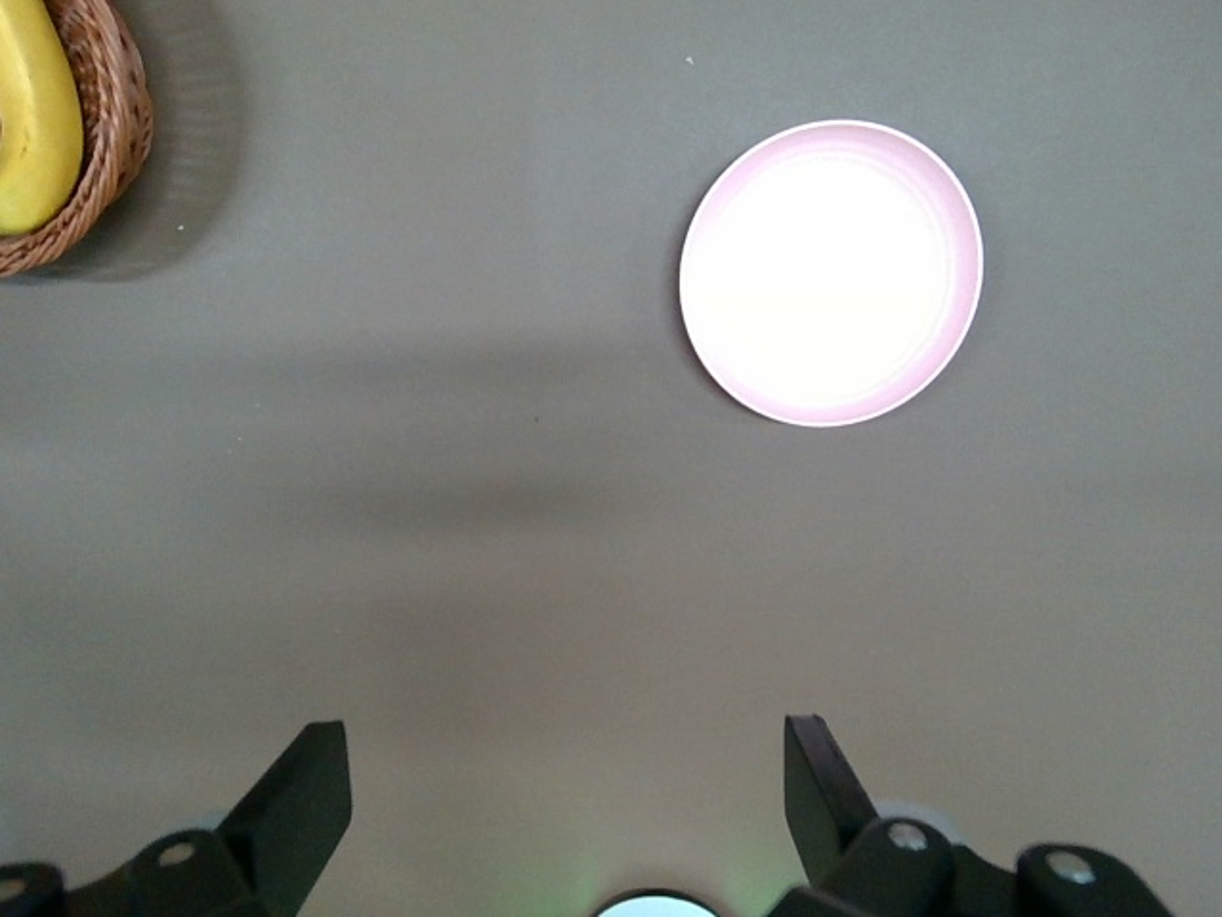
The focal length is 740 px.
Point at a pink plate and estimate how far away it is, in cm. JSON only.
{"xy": [831, 272], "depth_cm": 49.6}
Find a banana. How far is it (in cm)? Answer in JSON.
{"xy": [35, 117], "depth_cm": 45.8}
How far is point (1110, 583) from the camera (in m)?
0.549
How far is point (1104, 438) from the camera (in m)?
0.521
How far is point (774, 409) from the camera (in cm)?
51.6
